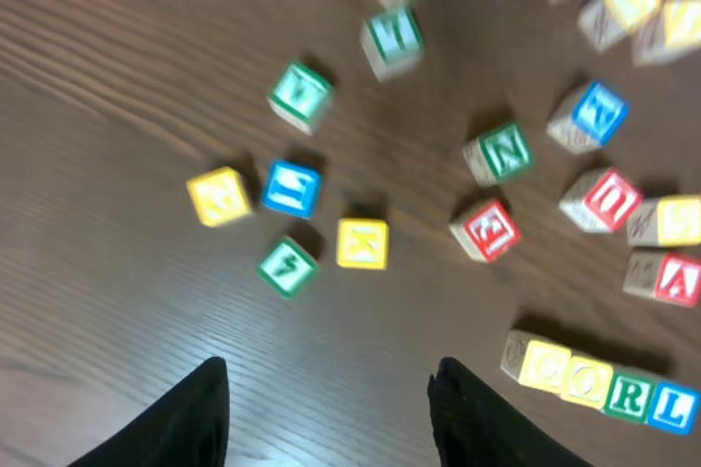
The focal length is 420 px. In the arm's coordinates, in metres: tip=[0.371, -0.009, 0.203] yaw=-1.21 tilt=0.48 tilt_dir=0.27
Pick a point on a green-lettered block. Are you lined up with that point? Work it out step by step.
Green-lettered block: at (290, 265)
Going straight down, the gripper lands at: (310, 288)
Gap right in the image: about -0.014 m
Gap up in the image: about 0.018 m
Image right, in the arm's axes = (cos(yaw), sin(yaw)) = (cos(-1.21), sin(-1.21)) = (0.353, -0.936)
Image up, in the arm's axes = (-sin(yaw), cos(yaw)) = (0.936, 0.353)
Move = gap right * image right + gap up * image up = -0.014 * (0.353, -0.936) + 0.018 * (0.936, 0.353) = (0.012, 0.019) m
Target = tip + move = (0.371, -0.009) + (0.012, 0.019) = (0.383, 0.010) m
Distance to move = sqrt(0.012^2 + 0.019^2) = 0.022 m
Lined up (within 0.02 m)? 0.022 >= 0.02, so no
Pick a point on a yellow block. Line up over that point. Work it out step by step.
Yellow block: at (217, 188)
Going straight down, the gripper lands at: (310, 288)
Gap right in the image: about -0.060 m
Gap up in the image: about 0.067 m
Image right, in the arm's axes = (cos(yaw), sin(yaw)) = (cos(-1.21), sin(-1.21)) = (0.353, -0.936)
Image up, in the arm's axes = (-sin(yaw), cos(yaw)) = (0.936, 0.353)
Move = gap right * image right + gap up * image up = -0.060 * (0.353, -0.936) + 0.067 * (0.936, 0.353) = (0.042, 0.080) m
Target = tip + move = (0.371, -0.009) + (0.042, 0.080) = (0.413, 0.071) m
Distance to move = sqrt(0.042^2 + 0.080^2) = 0.090 m
Lined up before the move (within 0.02 m)? 0.090 >= 0.02, so no
